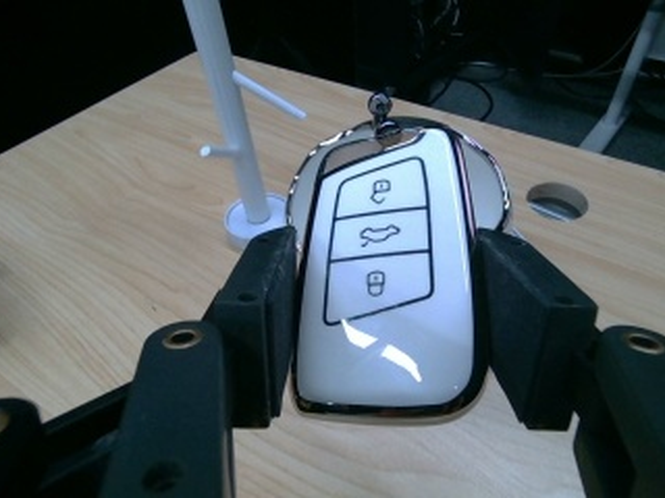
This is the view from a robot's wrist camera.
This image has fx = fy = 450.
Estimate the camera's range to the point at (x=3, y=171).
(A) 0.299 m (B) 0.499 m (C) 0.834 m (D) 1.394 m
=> B
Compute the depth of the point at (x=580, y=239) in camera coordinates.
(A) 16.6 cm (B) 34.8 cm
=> B
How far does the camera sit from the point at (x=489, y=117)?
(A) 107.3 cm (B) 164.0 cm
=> B
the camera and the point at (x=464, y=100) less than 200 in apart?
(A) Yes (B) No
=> A
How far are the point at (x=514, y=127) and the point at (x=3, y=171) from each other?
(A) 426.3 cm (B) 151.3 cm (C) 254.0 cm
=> B
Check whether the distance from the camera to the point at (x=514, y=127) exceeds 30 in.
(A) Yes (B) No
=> A
